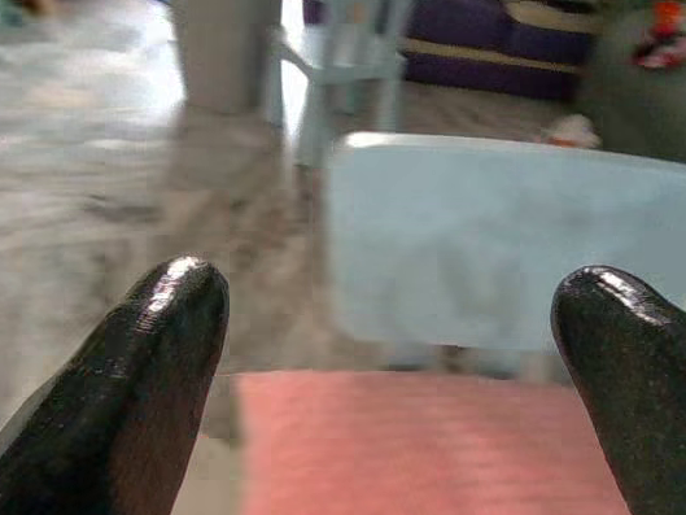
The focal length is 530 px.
Operator: Is it the spot at (21, 440) or the pillow at (445, 461) that's closer to the camera?
Robot: the spot at (21, 440)
Operator: What's the 3D distance the pillow at (445, 461) to the spot at (361, 306)?
Robot: 15 cm
Operator: Find the real distance, not the image one, between the spot at (503, 444) and the spot at (365, 422).
Robot: 11 cm
Operator: What's the distance from my viewpoint to the spot at (503, 444)?
Robot: 43 cm
Operator: Report the point-to-point distance between the spot at (21, 440) and the spot at (586, 378).
Robot: 8 cm
Operator: does the spot at (365, 422) exceed 60 cm in distance from the camera
Robot: nope
Operator: Find the distance between the spot at (361, 306) and the camera.
Robot: 48 cm
